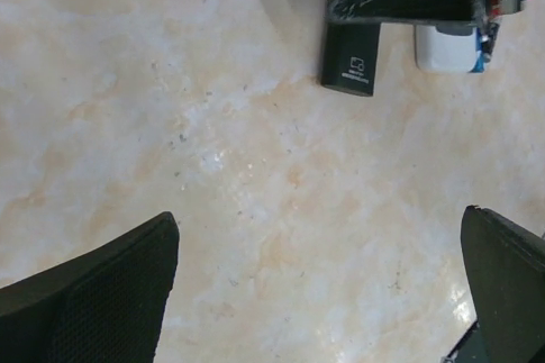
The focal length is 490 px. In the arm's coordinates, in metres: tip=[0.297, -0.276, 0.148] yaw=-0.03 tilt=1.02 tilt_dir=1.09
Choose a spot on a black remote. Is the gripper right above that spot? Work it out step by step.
Black remote: pixel (348, 63)
Spot straight below the gripper: (180, 196)
Gap right in the picture ≈ 0.100 m
Gap up in the picture ≈ 0.080 m
Picture right, in the arm's axes = (cos(yaw), sin(yaw)) = (cos(-0.03), sin(-0.03)) = (1.000, -0.030)
Picture up, in the arm's axes = (-sin(yaw), cos(yaw)) = (0.030, 1.000)
Move = gap right × picture right + gap up × picture up = 0.100 × (1.000, -0.030) + 0.080 × (0.030, 1.000) = (0.102, 0.077) m
Target = tip + move = (0.297, -0.276) + (0.102, 0.077) = (0.399, -0.199) m
Length of the move = √(0.102² + 0.077²) = 0.128 m
Lined up (within 0.02 m)? 0.128 ≥ 0.02, so no
